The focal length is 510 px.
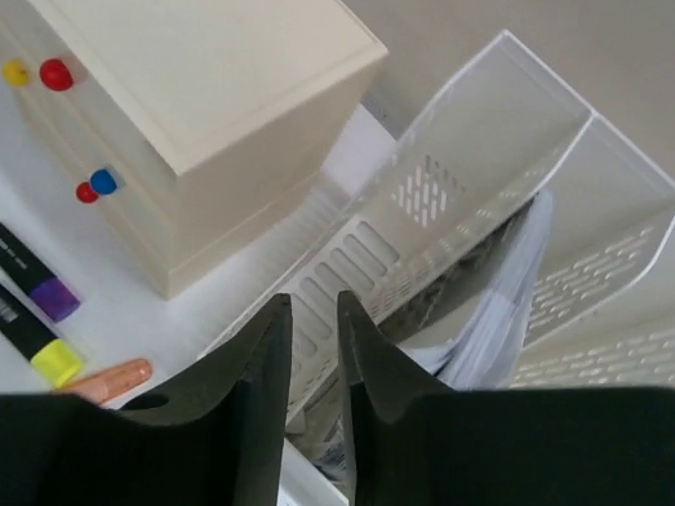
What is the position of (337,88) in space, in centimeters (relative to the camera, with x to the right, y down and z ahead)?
(0.0, -10.4, 31.9)

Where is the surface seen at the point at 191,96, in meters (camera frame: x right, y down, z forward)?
(-0.080, -0.086, 0.276)

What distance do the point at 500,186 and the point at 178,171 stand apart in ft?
0.850

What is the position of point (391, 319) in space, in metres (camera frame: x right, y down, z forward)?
(0.043, 0.053, 0.408)

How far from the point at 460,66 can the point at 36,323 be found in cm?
46.7

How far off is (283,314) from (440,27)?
469mm

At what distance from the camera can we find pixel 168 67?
0.278m

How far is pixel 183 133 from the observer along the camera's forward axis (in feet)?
0.875

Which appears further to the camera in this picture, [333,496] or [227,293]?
[227,293]

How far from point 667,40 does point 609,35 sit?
4.3cm

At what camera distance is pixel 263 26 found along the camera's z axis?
1.019 ft

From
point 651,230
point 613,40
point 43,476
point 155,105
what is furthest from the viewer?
point 613,40

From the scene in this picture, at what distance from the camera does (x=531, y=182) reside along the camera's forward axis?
12.67 inches

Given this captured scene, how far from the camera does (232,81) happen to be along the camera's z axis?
0.288m

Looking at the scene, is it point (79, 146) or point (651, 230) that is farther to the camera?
point (79, 146)

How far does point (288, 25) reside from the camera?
1.040ft

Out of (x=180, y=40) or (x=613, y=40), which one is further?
(x=613, y=40)

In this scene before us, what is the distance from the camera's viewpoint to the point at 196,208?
31.7cm

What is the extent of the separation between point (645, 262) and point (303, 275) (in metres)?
0.303

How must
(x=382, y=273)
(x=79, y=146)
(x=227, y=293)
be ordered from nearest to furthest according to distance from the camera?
(x=79, y=146), (x=227, y=293), (x=382, y=273)

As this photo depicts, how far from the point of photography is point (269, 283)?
0.506 m

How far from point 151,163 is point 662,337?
0.378m

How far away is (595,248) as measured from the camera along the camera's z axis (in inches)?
14.82
